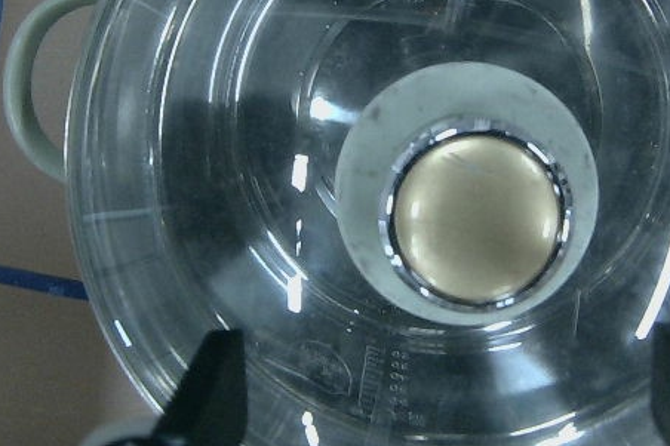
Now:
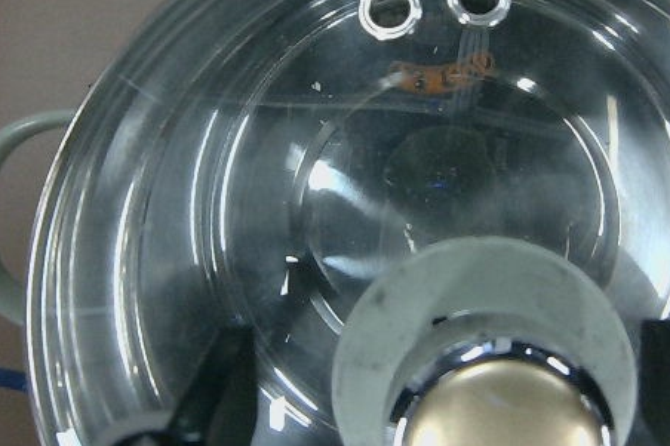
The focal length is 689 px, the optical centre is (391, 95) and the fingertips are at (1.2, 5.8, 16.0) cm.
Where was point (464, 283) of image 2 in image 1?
[448, 98]
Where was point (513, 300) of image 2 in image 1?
[490, 109]
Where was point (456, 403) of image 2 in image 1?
[439, 171]
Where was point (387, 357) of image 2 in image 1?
[382, 165]
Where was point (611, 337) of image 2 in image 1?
[576, 148]
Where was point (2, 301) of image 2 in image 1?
[43, 158]
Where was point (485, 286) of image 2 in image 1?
[466, 100]
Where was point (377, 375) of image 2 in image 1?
[373, 181]
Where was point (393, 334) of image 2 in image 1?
[387, 145]
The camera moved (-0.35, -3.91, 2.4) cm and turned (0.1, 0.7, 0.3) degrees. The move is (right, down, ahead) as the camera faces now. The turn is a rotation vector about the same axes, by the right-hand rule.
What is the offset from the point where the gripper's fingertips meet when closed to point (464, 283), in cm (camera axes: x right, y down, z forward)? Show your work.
In image 1: (448, 98)
Lens distortion: small
Without the rotation = (448, 98) rotated by (-0.1, -0.7, -0.3) degrees = (440, 99)
Shift in y = 99 − 283 = -184 px
Pixels from centre = 99 − 95 = 4 px
Depth = (focal length × move down − pixels from centre × move ahead) ÷ shift = (689 × (-3.91) − 4 × 2.4) ÷ (-184) = (-2693.99 − 9.6) ÷ (-184) = -2703.59 ÷ (-184) = 14.7 cm
Right of the camera = (x − centre x) × depth ÷ focal length = (464 − 391) × 14.7 ÷ 689 = 1.6 cm
Down from the camera = (y − centre y) × depth ÷ focal length = (283 − 95) × 14.7 ÷ 689 = 4.0 cm
From the fingertips = (right, down, depth) − fingertips = (1.6, 4.0, 14.7) − (1.2, 5.8, 16.0) = (0.4, -1.8, -1.3) cm
Is that point where the fingertips would close? no
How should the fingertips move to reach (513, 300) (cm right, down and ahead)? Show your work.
In image 1: (490, 109)
Lens distortion: small
Without the rotation = (490, 109) rotated by (-0.1, -0.7, -0.3) degrees = (482, 110)
Shift in y = 110 − 300 = -190 px
Pixels from centre = 110 − 95 = 15 px
Depth = (focal length × move down − pixels from centre × move ahead) ÷ shift = (689 × (-3.91) − 15 × 2.4) ÷ (-190) = (-2693.99 − 36) ÷ (-190) = -2729.99 ÷ (-190) = 14.4 cm
Right of the camera = (x − centre x) × depth ÷ focal length = (513 − 391) × 14.4 ÷ 689 = 2.5 cm
Down from the camera = (y − centre y) × depth ÷ focal length = (300 − 95) × 14.4 ÷ 689 = 4.3 cm
From the fingertips = (right, down, depth) − fingertips = (2.5, 4.3, 14.4) − (1.2, 5.8, 16.0) = (1.3, -1.5, -1.6) cm
Is that point where the fingertips would close? maybe
